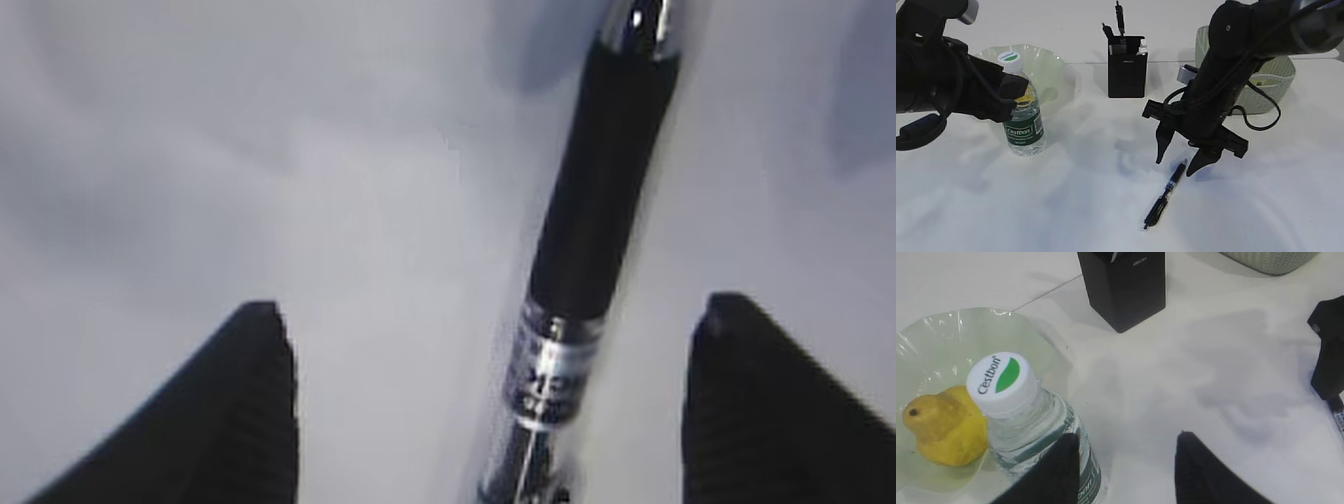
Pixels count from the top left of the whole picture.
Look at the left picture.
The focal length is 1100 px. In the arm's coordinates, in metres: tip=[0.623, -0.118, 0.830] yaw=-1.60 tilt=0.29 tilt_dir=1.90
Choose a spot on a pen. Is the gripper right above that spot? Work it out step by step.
Pen: at (583, 301)
Where the gripper would land: (543, 163)
Error right in the image ~ 0.008 m
Error up in the image ~ -0.013 m
Image right, in the arm's axes = (cos(yaw), sin(yaw)) = (cos(-1.60), sin(-1.60)) = (-0.029, -1.000)
Image up, in the arm's axes = (-sin(yaw), cos(yaw)) = (1.000, -0.029)
Move = error right * image right + error up * image up = 0.008 * (-0.029, -1.000) + (-0.013) * (1.000, -0.029) = (-0.013, -0.008) m
Target = tip + move = (0.623, -0.118) + (-0.013, -0.008) = (0.610, -0.126) m
Length of the move = sqrt((-0.013)**2 + (-0.008)**2) = 0.015 m
Lined up (within 0.02 m)? 0.015 < 0.02, so yes
